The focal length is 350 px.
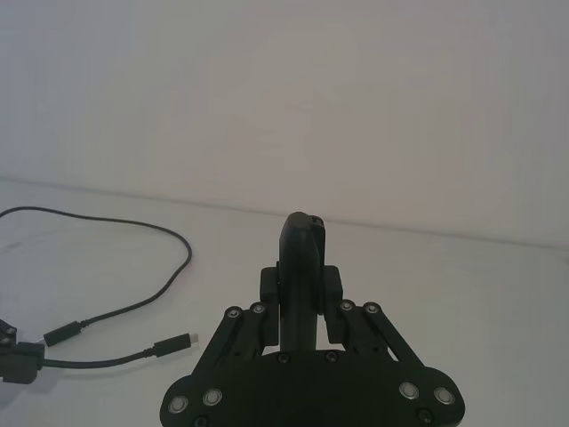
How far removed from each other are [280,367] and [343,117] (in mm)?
422

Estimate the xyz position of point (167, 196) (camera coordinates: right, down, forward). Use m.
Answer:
(-0.200, -0.029, 0.587)

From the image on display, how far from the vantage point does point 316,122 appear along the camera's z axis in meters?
0.49

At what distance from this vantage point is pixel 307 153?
51.5 centimetres

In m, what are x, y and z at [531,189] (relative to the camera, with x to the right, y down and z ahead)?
(0.339, -0.034, 0.479)

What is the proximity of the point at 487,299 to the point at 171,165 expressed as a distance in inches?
18.59

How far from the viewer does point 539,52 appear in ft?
1.32

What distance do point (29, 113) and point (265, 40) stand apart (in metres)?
0.41

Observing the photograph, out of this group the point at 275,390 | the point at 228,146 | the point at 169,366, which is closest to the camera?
the point at 275,390

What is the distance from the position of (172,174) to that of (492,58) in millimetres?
475

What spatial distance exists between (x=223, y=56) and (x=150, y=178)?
237 millimetres

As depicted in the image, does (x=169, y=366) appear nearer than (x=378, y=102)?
Yes

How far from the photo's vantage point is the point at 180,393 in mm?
98

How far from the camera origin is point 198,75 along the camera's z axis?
1.597ft

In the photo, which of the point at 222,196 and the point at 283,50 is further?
the point at 222,196

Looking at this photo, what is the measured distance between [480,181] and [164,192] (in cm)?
48.9

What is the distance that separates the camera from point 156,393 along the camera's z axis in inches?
10.14

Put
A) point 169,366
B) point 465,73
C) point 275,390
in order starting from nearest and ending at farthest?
point 275,390
point 169,366
point 465,73

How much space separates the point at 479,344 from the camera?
29.9cm

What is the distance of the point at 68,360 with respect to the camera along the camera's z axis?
0.29 m

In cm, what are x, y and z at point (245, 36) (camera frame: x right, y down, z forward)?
(-5.3, -23.0, 45.2)

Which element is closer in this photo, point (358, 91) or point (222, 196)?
point (358, 91)

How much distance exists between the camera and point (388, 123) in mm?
475
